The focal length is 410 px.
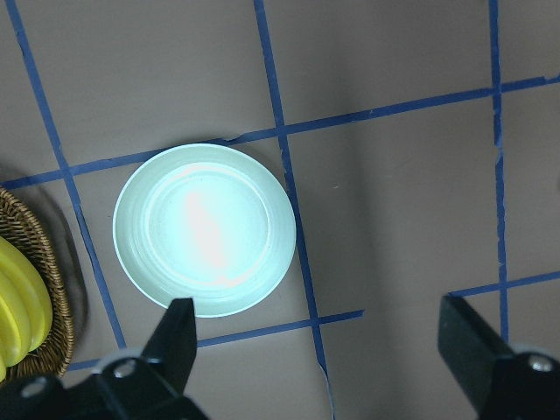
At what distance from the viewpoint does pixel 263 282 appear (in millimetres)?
475

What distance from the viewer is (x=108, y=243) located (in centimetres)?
46.6

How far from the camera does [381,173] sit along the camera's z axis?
1.517 feet

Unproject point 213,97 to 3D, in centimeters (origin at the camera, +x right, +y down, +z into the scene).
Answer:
(-7.8, -11.7, 43.0)

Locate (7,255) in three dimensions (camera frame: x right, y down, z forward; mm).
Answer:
(-289, 49, 421)

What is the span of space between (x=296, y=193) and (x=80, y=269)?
0.868 feet

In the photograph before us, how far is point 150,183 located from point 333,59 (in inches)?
9.24

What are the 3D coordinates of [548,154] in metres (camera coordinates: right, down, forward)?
(0.299, -0.062, 0.468)

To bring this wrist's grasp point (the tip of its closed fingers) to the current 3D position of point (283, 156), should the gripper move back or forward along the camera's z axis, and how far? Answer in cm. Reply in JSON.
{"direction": "forward", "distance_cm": 29.2}

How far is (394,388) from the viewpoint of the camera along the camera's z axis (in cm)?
54.1

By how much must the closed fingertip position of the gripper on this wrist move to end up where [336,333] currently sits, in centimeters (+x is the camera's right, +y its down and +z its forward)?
(5.0, 11.8, 35.5)

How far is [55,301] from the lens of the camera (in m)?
0.453

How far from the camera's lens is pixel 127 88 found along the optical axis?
42.4cm

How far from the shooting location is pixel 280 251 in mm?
466

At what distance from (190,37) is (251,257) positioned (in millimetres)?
245

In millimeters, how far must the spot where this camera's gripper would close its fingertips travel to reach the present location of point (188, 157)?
312

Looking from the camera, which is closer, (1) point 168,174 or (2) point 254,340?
(1) point 168,174

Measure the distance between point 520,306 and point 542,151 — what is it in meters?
0.197

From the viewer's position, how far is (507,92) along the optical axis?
1.465 ft

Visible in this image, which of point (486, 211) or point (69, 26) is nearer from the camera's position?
point (69, 26)

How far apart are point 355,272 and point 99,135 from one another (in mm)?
327

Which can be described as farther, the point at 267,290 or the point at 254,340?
the point at 254,340

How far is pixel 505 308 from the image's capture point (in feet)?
1.701

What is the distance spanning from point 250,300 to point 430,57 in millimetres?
333

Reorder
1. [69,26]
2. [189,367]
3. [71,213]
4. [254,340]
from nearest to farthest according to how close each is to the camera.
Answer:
1. [189,367]
2. [69,26]
3. [71,213]
4. [254,340]

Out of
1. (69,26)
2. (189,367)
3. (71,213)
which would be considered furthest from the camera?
(71,213)

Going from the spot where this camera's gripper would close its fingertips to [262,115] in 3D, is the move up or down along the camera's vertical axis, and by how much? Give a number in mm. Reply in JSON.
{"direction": "up", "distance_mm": 138}
